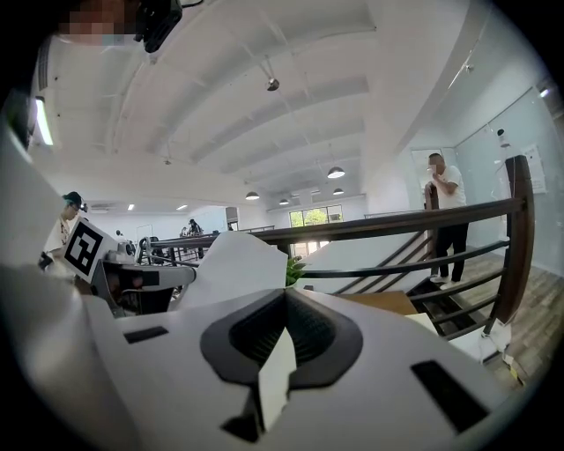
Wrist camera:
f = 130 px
[request] Between pixel (327, 110) and pixel (260, 113), what's the distance (m)? Number only.
[reply] 1.62
[request] Where in the image can you see any sheet? Write 'NOT_FOUND' for anything that's not in the picture.
[reply] (233, 264)
